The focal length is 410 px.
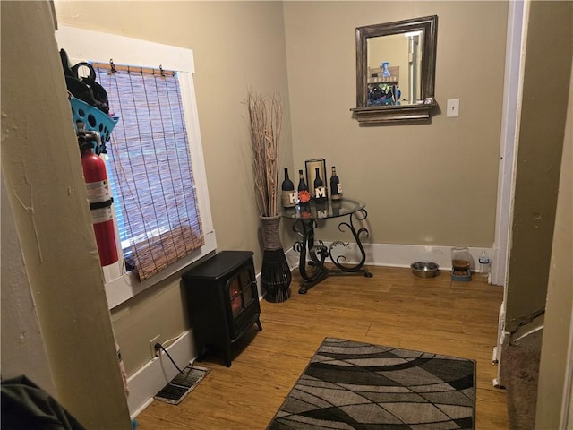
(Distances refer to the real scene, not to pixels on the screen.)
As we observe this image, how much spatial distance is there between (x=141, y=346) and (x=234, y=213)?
1050 millimetres

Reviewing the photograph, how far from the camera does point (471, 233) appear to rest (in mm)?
3252

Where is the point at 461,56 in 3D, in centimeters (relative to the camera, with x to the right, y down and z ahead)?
(127, -115, 297)

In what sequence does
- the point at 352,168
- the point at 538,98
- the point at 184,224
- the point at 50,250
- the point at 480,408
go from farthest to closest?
1. the point at 352,168
2. the point at 184,224
3. the point at 480,408
4. the point at 538,98
5. the point at 50,250

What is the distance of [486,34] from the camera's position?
9.47 feet

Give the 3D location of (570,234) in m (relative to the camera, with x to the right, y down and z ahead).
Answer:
(0.54, 0.04, 0.78)

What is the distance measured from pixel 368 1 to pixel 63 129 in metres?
2.97

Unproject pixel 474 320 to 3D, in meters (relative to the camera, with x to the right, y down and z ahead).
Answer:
(1.17, 0.66, 2.56)

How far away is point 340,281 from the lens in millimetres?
3301

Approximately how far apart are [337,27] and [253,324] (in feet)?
7.78

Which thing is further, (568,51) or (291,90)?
(291,90)

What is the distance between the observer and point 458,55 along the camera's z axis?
298 centimetres

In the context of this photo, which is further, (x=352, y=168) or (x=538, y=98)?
(x=352, y=168)

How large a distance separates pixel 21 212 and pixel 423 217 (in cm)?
310

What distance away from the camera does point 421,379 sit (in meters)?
2.05

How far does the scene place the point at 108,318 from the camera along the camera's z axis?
0.89 meters

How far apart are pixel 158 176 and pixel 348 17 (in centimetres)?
211

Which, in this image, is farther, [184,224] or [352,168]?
[352,168]

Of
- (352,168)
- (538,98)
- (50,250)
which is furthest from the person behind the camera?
(352,168)

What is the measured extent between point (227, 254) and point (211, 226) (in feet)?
0.67

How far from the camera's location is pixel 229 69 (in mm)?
2684

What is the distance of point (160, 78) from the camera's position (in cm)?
206

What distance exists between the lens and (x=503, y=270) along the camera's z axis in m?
2.97
